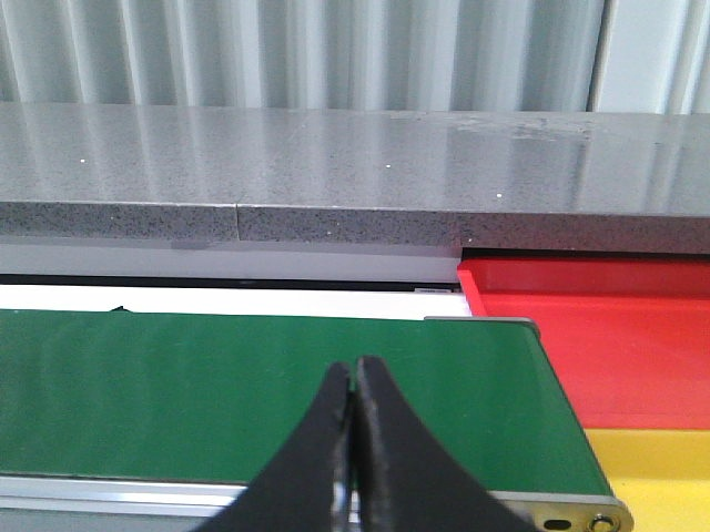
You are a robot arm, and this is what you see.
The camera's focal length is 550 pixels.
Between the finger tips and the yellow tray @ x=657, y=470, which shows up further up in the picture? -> The finger tips
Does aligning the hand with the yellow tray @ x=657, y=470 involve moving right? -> Yep
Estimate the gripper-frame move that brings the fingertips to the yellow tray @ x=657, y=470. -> Right: 0.181 m, down: 0.169 m and forward: 0.170 m
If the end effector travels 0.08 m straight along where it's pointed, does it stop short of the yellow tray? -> Yep
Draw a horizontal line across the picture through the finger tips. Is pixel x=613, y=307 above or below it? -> Above
